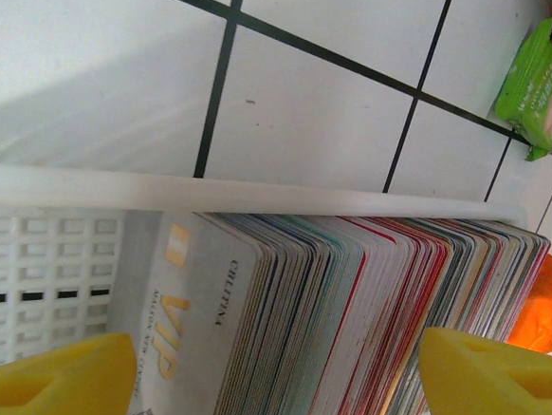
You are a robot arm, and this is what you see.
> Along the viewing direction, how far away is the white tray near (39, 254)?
About 110 millimetres.
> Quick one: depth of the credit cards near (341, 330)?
I'd estimate 109 millimetres.
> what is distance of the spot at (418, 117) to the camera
Maybe 183 millimetres.
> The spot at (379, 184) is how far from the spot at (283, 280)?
110 millimetres or so.
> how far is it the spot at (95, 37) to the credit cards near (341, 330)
I'd say 108 millimetres.
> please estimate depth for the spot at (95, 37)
Depth: 101 millimetres.
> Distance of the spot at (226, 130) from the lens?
Roughly 131 millimetres from the viewpoint.
